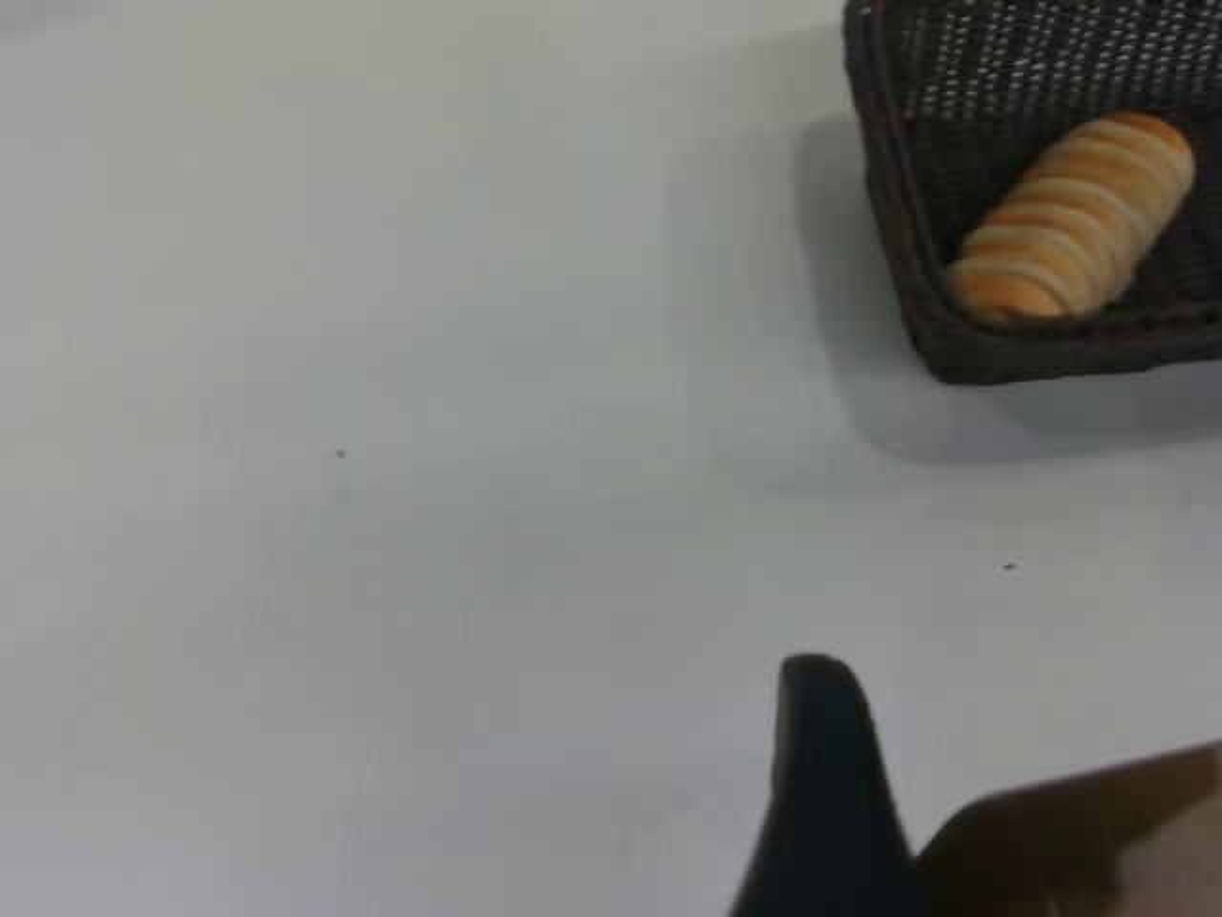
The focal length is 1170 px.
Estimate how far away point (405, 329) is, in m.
0.558
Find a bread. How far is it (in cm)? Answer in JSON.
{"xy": [1072, 213], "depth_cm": 49.9}
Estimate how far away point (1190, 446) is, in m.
0.525
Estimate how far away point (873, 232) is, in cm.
57.5
